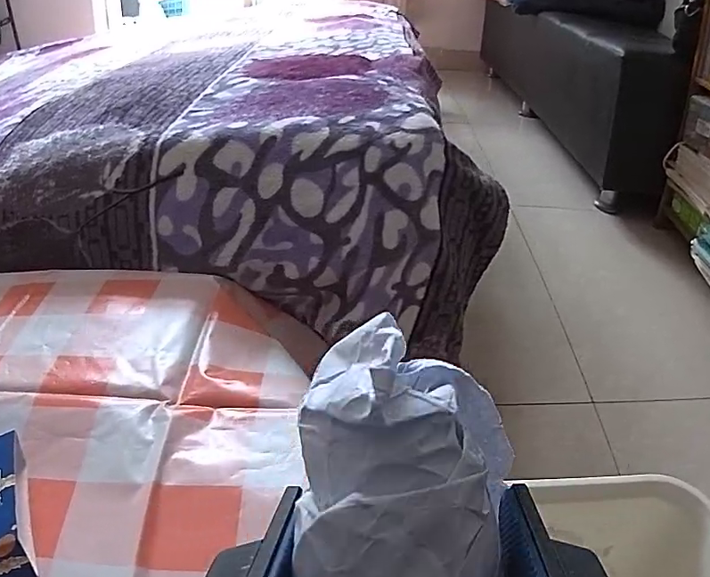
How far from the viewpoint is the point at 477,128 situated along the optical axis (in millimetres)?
1619

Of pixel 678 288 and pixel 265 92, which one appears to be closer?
pixel 265 92

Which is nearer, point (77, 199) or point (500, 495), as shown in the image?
point (500, 495)

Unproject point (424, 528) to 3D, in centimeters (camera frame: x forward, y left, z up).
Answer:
(8.0, -1.1, -3.7)

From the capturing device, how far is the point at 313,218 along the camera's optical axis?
1.630 ft

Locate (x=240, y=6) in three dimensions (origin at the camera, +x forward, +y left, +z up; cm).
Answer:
(230.2, 55.1, 133.2)

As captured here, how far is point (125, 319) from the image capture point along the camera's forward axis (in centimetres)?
42.8

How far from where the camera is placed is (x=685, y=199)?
981mm

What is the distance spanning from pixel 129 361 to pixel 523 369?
54.8cm

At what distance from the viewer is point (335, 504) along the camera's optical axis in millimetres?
84

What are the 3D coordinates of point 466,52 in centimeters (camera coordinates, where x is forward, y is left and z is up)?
(229.5, -47.4, 108.6)

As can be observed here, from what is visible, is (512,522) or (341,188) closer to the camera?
(512,522)

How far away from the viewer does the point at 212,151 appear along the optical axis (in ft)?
1.661

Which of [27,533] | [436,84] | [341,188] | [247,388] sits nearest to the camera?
[27,533]

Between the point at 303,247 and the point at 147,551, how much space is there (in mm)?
308

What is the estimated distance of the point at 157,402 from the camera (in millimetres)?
350

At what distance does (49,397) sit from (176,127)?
1.045 ft

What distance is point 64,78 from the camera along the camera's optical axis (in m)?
0.945

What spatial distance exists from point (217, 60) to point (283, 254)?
1.666 ft

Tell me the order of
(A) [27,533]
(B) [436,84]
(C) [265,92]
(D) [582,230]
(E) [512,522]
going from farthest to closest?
(D) [582,230], (B) [436,84], (C) [265,92], (A) [27,533], (E) [512,522]

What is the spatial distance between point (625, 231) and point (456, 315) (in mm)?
744

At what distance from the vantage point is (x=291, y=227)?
50.1cm

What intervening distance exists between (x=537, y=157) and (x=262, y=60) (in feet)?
2.921
